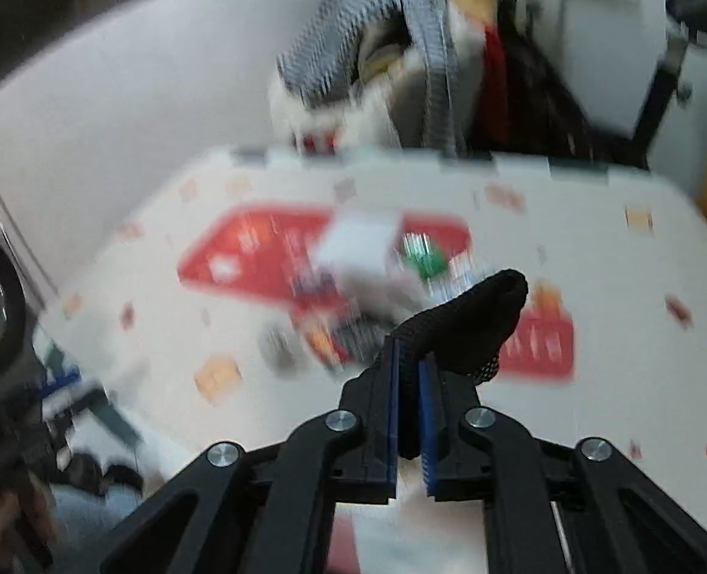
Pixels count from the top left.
Find the depth of point (268, 37). 993 mm
Camera-to-point (676, 70) range? 484 mm
From where this photo was taken, how far away is point (696, 298)? 270 mm
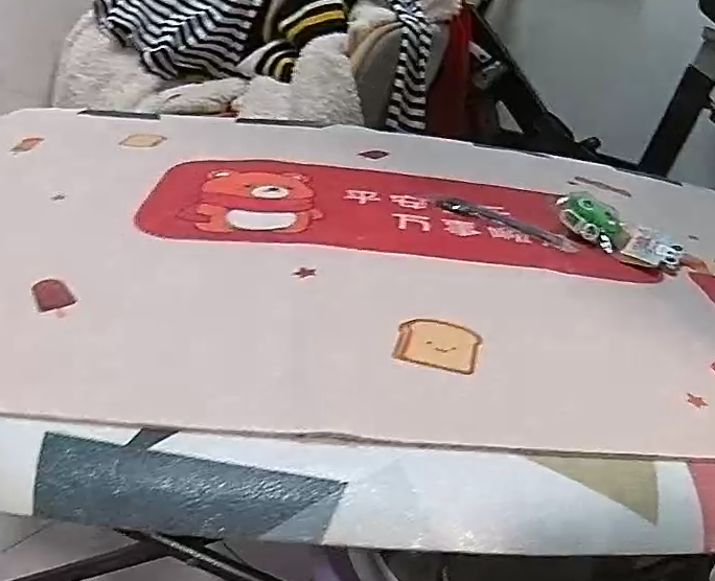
Find the depth of point (237, 46). 963 mm
Camera-to-point (645, 142) range? 1349 mm
From where this photo was taken, how far away is point (456, 549)? 213 mm
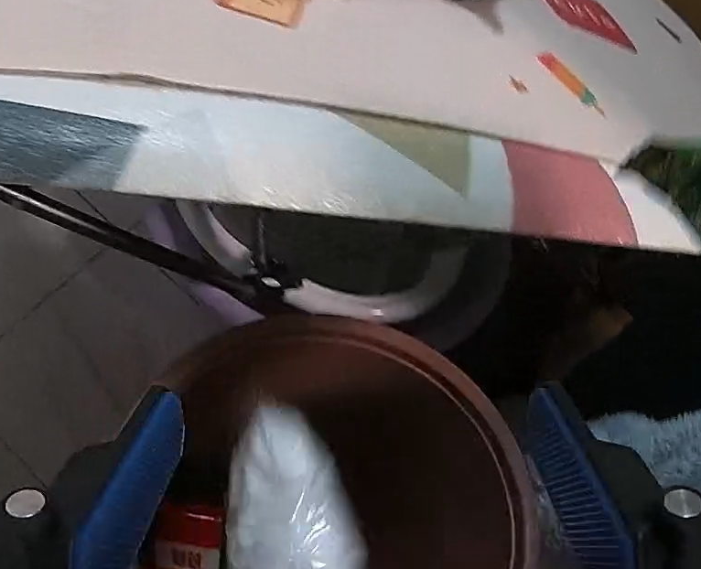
Find the depth of point (200, 209). 514 mm
Camera-to-point (478, 472) range? 364 mm
From where this photo was taken, how far away is point (507, 454)? 347 mm
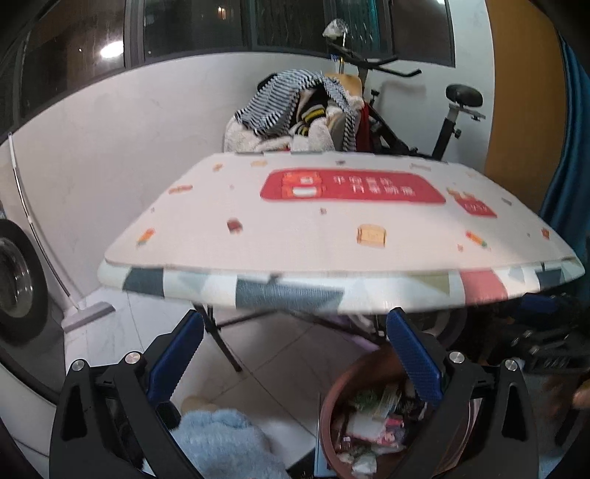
Find the depth of point (131, 186). 869 mm
Camera-to-point (249, 299) range? 235 mm
From where this photo was taken, how far away is point (197, 154)? 1035 mm
